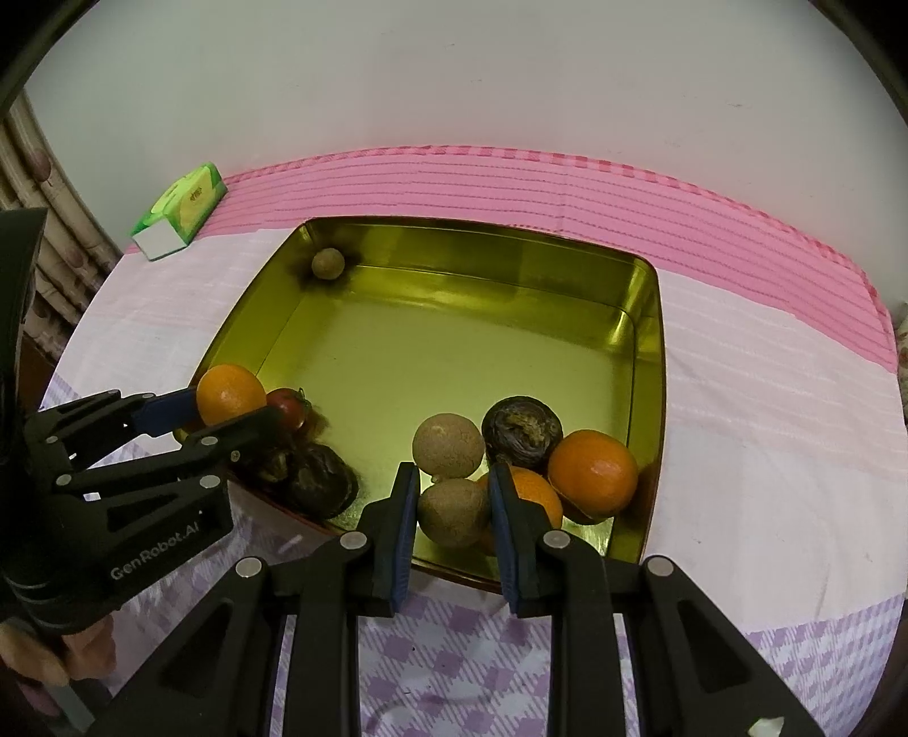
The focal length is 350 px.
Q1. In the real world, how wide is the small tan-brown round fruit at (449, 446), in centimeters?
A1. ~2.5 centimeters

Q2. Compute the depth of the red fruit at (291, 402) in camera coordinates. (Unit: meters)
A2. ~0.179 meters

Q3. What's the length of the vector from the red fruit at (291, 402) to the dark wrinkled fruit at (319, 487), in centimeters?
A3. ~5.3 centimeters

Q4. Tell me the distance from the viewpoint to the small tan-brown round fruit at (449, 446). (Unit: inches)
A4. ~4.5 inches

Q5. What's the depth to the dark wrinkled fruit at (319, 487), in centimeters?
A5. ~15.4 centimeters

